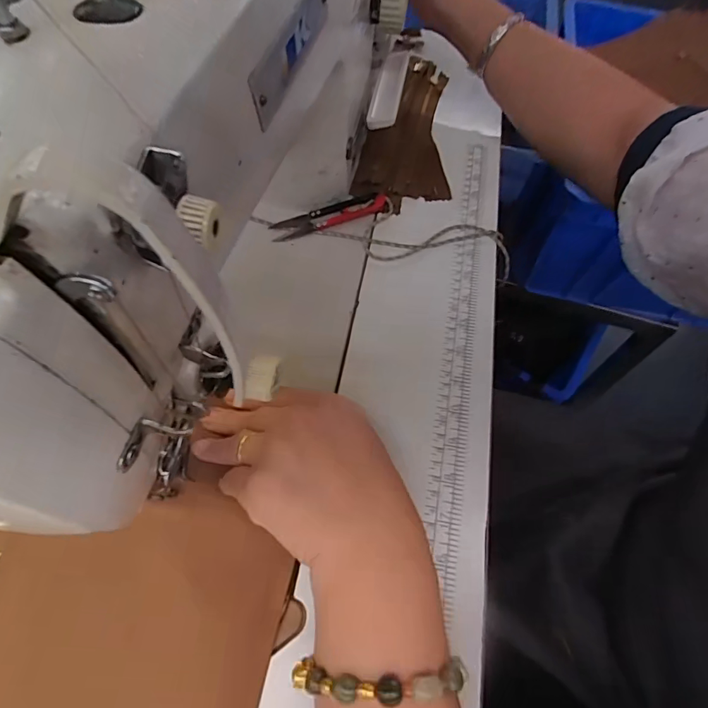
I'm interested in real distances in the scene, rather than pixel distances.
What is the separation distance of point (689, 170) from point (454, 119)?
38.8 centimetres

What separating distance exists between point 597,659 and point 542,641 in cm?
3.8

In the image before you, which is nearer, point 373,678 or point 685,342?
point 373,678

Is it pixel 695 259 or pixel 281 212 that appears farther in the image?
pixel 281 212

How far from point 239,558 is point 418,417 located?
0.146m

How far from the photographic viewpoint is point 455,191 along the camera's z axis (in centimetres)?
44.2

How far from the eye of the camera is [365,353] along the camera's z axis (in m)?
0.357

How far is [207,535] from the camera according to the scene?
27.3 centimetres

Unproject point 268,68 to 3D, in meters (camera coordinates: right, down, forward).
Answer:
(-0.036, -0.120, 0.194)

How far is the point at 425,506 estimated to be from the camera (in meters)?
0.297

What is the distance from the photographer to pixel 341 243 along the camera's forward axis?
15.93 inches

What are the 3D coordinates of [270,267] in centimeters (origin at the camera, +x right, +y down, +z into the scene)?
(-7.0, -7.2, 38.6)

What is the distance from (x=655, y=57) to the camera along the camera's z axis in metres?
0.621

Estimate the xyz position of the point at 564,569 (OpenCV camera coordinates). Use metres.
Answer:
(0.170, 0.175, 0.376)

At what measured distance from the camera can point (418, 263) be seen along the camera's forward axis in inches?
15.46

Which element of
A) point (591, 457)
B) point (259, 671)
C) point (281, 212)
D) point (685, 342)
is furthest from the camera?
point (685, 342)

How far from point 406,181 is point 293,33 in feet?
0.774

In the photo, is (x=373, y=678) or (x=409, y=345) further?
(x=409, y=345)

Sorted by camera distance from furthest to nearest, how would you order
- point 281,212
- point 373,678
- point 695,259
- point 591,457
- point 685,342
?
point 685,342
point 591,457
point 281,212
point 695,259
point 373,678

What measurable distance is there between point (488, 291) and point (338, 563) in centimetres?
25.5

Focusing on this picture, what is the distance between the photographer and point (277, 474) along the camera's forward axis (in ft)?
0.758

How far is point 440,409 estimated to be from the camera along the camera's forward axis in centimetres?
33.1

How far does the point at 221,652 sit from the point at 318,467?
0.116m
